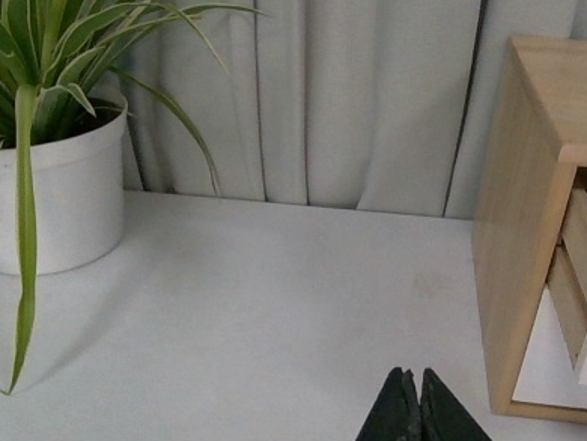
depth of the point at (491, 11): 54 centimeters
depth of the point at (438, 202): 66 centimeters
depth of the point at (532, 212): 36 centimeters
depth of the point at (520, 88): 46 centimeters
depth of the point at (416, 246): 63 centimeters
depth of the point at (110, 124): 54 centimeters
